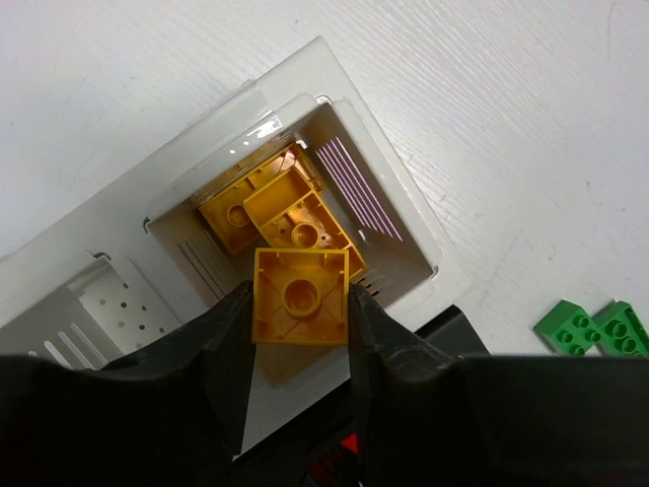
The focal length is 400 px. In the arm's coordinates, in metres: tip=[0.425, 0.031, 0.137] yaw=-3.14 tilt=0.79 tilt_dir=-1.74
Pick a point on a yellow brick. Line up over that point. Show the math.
Yellow brick: pixel (300, 296)
Where the gripper would land: (302, 292)
Gap right in the image ≈ -0.001 m
Gap up in the image ≈ -0.001 m
Image right, in the arm's axes = (cos(yaw), sin(yaw)) = (cos(-3.14), sin(-3.14)) = (-1.000, -0.002)
Image up, in the arm's axes = (-sin(yaw), cos(yaw)) = (0.002, -1.000)
Move = gap right × image right + gap up × image up = -0.001 × (-1.000, -0.002) + (-0.001) × (0.002, -1.000) = (0.001, 0.001) m
New position = tip + move = (0.425, 0.031) + (0.001, 0.001) = (0.426, 0.032) m
Length of the move = √(0.001² + 0.001²) = 0.001 m
Lined up before moving (within 0.02 m)? 0.001 < 0.02, so yes
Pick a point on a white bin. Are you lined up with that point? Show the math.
White bin: pixel (407, 227)
Where the gripper would land: (302, 292)
Gap right in the image ≈ 0.037 m
Gap up in the image ≈ 0.024 m
Image right, in the arm's axes = (cos(yaw), sin(yaw)) = (cos(-3.14), sin(-3.14)) = (-1.000, -0.002)
Image up, in the arm's axes = (-sin(yaw), cos(yaw)) = (0.002, -1.000)
Move = gap right × image right + gap up × image up = 0.037 × (-1.000, -0.002) + 0.024 × (0.002, -1.000) = (-0.037, -0.024) m
New position = tip + move = (0.425, 0.031) + (-0.037, -0.024) = (0.388, 0.007) m
Length of the move = √((-0.037)² + (-0.024)²) = 0.044 m
Lined up (within 0.02 m)? 0.044 ≥ 0.02, so no
